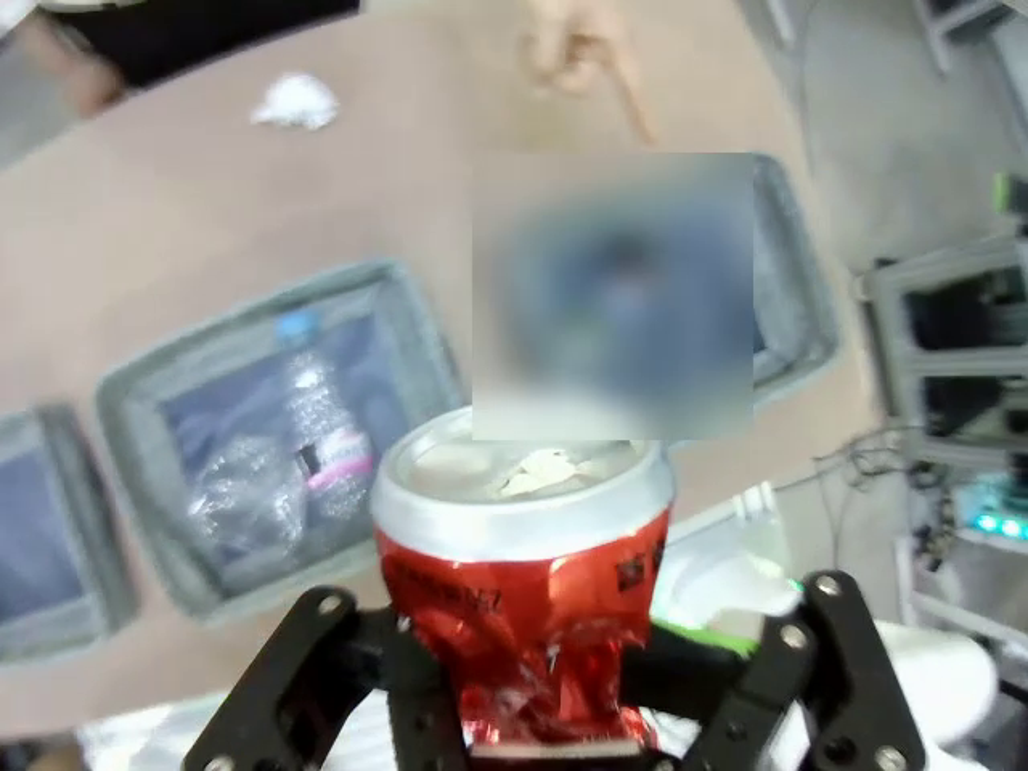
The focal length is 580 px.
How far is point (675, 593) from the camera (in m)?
0.706
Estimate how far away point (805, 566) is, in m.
1.573
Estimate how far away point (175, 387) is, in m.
0.458
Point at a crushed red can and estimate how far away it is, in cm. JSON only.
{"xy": [519, 546], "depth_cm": 9.1}
